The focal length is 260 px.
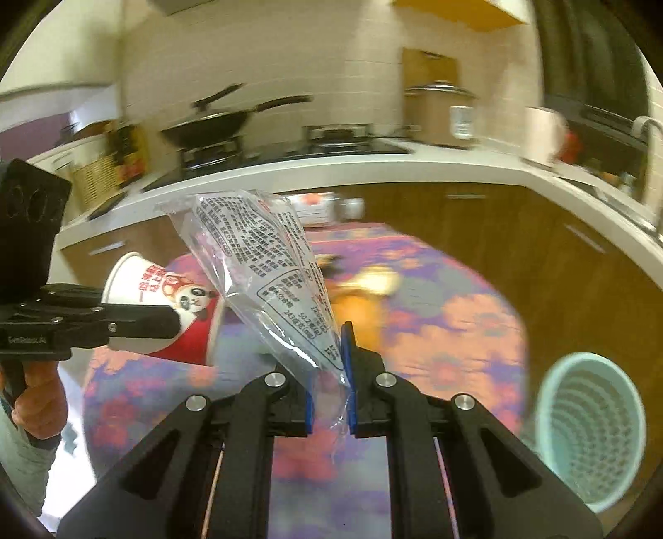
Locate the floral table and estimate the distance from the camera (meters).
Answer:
(456, 324), 0.267 meters

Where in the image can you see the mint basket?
[591, 431]

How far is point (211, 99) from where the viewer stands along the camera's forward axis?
0.59m

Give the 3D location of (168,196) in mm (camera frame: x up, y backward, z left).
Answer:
(158, -455, 352)

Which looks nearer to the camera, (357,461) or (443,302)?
(357,461)

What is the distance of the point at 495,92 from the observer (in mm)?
831

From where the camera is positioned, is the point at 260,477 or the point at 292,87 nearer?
the point at 260,477

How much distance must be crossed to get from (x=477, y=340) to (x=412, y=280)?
0.13 m

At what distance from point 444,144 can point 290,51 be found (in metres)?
0.71

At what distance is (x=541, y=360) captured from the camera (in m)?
0.59

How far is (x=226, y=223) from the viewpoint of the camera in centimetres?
10.5

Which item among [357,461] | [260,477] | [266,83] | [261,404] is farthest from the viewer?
[266,83]

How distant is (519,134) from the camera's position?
33.81 inches

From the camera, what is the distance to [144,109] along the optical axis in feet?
2.31

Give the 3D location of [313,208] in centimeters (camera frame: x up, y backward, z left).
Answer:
(11.2, -45.8, 3.2)

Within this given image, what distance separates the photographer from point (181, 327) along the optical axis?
12.4 cm

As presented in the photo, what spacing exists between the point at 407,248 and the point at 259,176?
318 mm

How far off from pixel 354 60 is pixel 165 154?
2.935 feet

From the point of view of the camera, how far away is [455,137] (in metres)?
0.73
